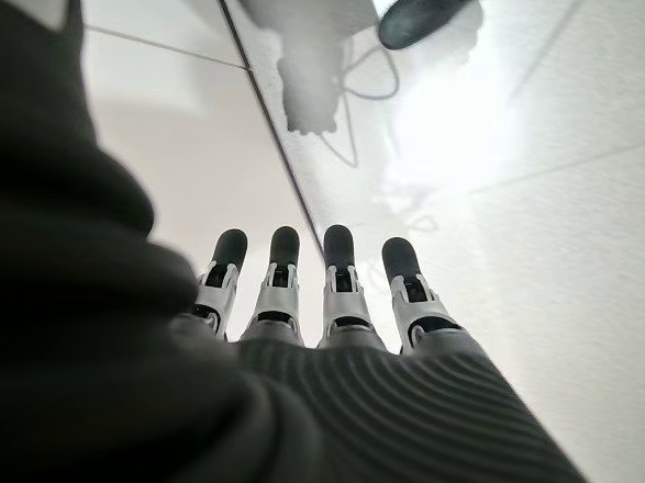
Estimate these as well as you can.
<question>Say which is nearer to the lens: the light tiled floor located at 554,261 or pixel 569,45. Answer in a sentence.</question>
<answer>For the light tiled floor located at 554,261 versus pixel 569,45, closer to the camera is pixel 569,45.</answer>
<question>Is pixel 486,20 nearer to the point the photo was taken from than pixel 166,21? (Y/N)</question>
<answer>N</answer>
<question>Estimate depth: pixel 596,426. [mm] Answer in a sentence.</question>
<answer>From where the picture was taken, pixel 596,426 is about 629 mm away.</answer>
